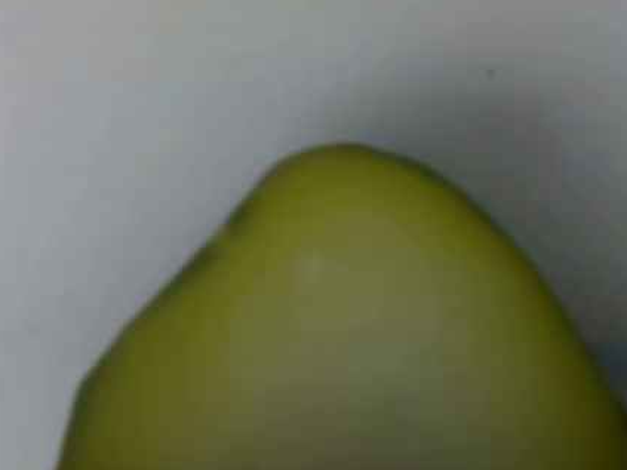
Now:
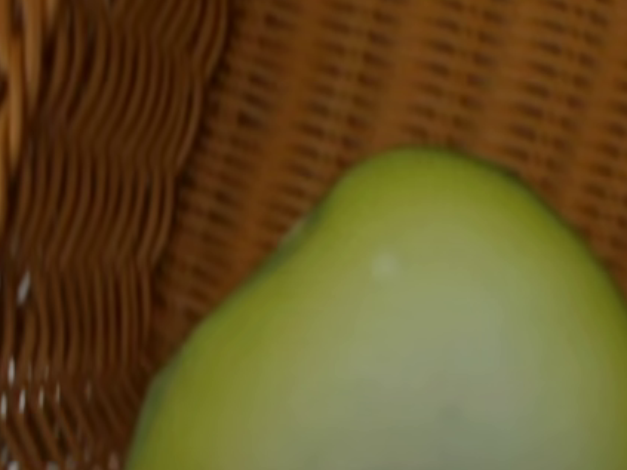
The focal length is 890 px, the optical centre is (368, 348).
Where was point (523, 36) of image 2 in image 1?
out of view
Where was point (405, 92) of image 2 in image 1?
out of view
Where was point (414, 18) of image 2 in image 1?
out of view
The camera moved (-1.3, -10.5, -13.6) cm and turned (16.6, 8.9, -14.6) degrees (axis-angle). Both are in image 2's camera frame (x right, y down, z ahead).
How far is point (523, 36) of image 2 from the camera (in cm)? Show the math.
In image 1: out of view, so can't triangulate
Estimated depth ≈ 24.7 cm
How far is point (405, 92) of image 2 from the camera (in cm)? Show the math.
In image 1: out of view, so can't triangulate
Estimated depth ≈ 24.9 cm
